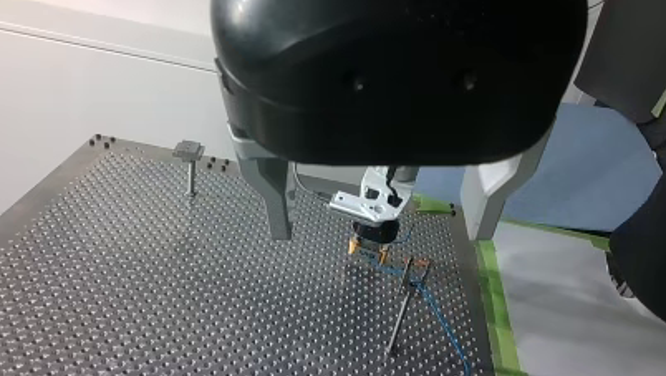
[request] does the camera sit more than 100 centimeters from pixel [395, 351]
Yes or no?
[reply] No
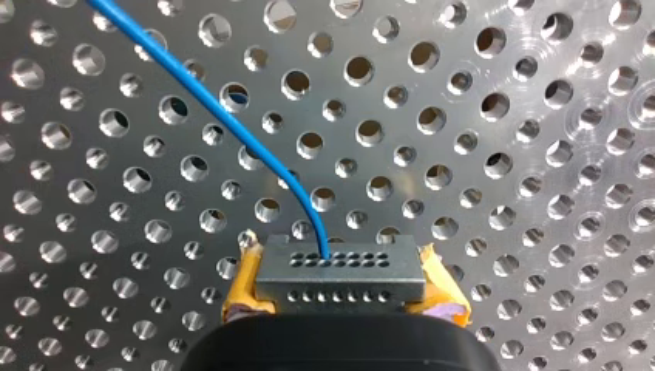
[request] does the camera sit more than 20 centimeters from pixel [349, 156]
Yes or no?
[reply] No
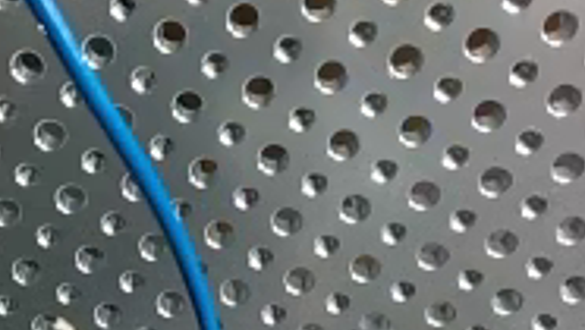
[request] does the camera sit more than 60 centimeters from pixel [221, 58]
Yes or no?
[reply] No
